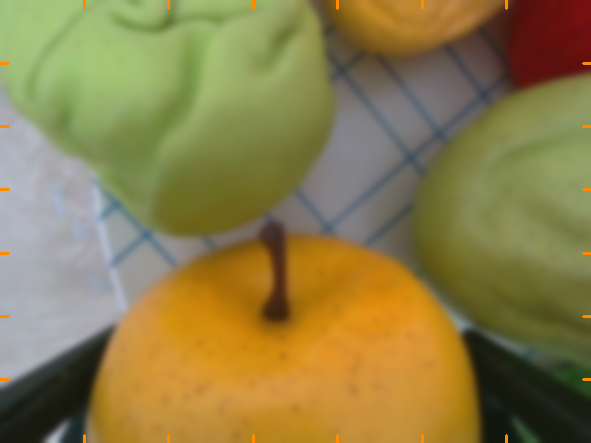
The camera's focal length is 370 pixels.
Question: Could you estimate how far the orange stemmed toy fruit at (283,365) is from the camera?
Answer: 58mm

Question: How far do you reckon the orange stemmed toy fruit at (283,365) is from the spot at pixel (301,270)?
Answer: 25mm

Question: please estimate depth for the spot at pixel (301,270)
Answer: 80mm

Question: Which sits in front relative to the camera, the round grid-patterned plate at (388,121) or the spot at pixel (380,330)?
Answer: The spot at pixel (380,330)

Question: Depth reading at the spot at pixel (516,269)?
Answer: 75mm

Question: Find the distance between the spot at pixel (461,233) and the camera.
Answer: 82mm

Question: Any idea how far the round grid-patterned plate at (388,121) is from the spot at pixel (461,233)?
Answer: 52mm

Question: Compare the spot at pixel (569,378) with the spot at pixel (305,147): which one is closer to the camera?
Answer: The spot at pixel (305,147)

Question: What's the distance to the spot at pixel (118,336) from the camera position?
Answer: 70mm

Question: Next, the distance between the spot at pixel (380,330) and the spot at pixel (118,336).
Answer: 49mm

